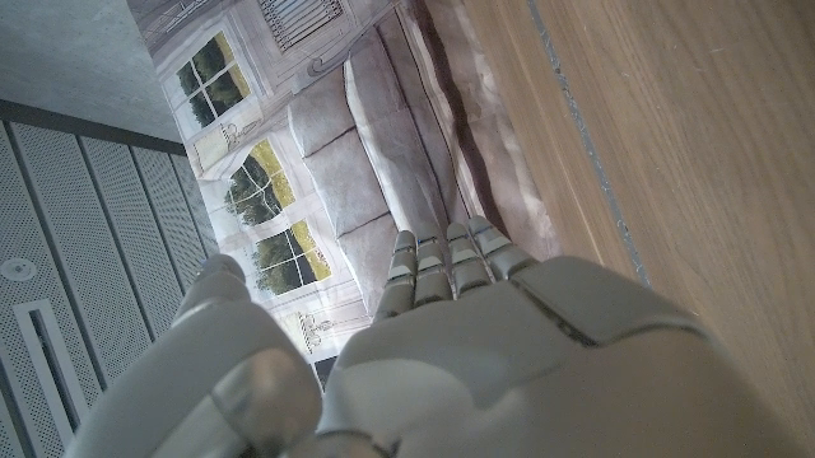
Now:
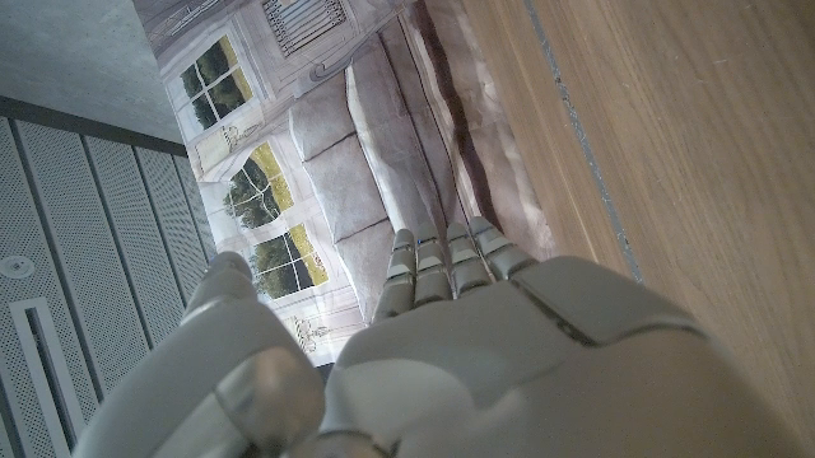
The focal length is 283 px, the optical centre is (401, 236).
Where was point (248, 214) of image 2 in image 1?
[250, 211]
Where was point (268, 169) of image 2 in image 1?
[268, 166]
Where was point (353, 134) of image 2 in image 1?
[353, 129]
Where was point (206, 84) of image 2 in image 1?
[203, 81]
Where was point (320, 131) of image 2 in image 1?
[319, 127]
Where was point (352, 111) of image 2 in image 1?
[351, 106]
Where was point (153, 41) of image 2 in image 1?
[148, 38]
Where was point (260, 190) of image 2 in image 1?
[261, 187]
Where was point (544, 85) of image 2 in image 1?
[543, 76]
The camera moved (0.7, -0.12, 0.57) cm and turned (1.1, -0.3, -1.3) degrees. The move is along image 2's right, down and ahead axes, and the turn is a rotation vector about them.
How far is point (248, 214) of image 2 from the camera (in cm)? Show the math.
In image 1: (250, 211)
Lens distortion: small
Corrected for the turn = (250, 211) rotated by (-1.1, 0.3, 1.3) degrees = (253, 213)
Disparity in x = 253 - 248 = 5 px, too small to triangulate
Depth ≈ 78.7 cm
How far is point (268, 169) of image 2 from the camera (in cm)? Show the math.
In image 1: (268, 166)
Lens distortion: small
Corrected for the turn = (268, 166) rotated by (-1.1, 0.3, 1.3) degrees = (272, 169)
Disparity in x = 272 - 268 = 4 px, too small to triangulate
Depth ≈ 68.6 cm
